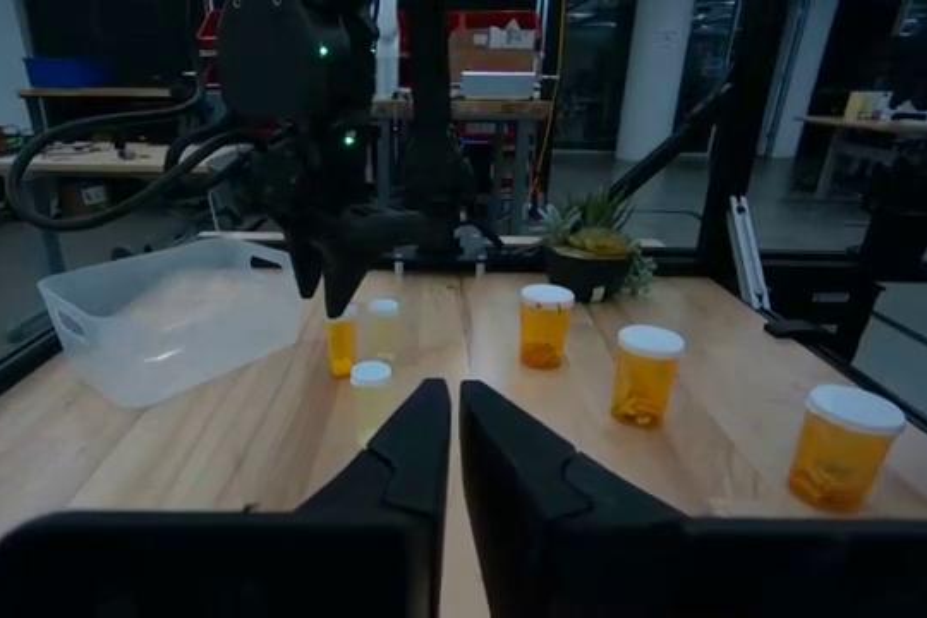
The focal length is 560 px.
[request] The gripper needs to line up with the white cap at (848, 405); what side-to-side move does that take? Use a full sentence.
[reply] The off-center distance of the white cap at (848, 405) from the gripper centerline is 250 millimeters to the right.
[request] Looking at this photo, what's the depth of the white cap at (848, 405)? Use a full sentence.
[reply] The range from the camera to the white cap at (848, 405) is 326 millimeters.
